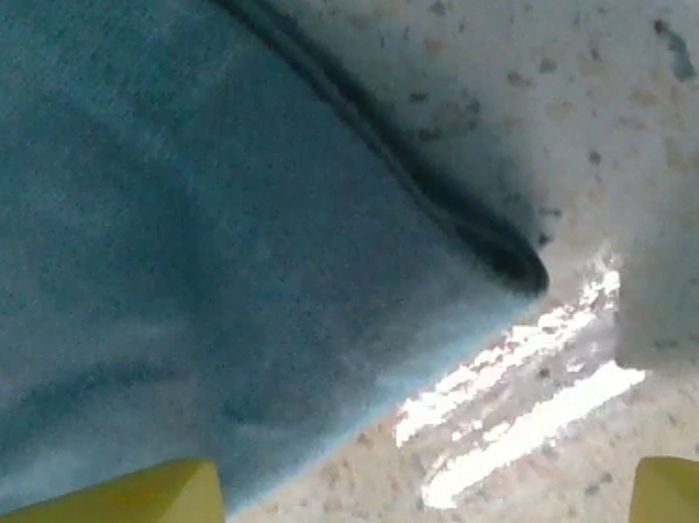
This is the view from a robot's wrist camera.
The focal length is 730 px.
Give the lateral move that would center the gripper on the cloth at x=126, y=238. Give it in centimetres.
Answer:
4 cm left, roughly.
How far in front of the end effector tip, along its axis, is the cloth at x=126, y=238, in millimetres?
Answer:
23 mm or so.
